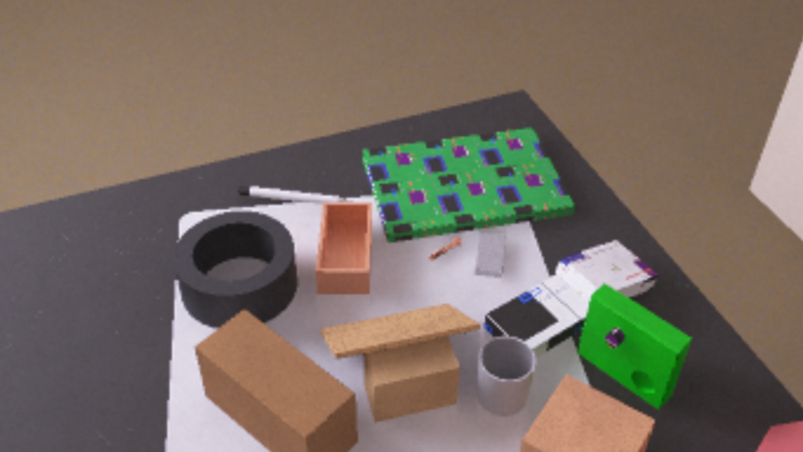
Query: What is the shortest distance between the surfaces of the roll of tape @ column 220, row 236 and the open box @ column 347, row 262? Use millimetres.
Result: roughly 20 mm
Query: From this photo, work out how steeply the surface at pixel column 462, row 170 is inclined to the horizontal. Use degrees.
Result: roughly 0 deg
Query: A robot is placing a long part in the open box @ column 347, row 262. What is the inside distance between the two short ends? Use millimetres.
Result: roughly 89 mm
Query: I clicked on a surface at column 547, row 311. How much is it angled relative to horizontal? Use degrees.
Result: roughly 0 deg
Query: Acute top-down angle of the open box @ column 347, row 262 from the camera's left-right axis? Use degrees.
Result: roughly 90 deg
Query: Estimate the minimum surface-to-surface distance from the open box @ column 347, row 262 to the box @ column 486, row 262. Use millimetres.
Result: roughly 103 mm
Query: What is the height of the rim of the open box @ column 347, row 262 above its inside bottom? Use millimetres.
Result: roughly 28 mm
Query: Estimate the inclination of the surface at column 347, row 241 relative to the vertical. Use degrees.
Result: roughly 90 deg
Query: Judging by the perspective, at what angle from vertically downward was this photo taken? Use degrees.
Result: roughly 46 deg
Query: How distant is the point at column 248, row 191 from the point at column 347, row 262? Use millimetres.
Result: roughly 149 mm
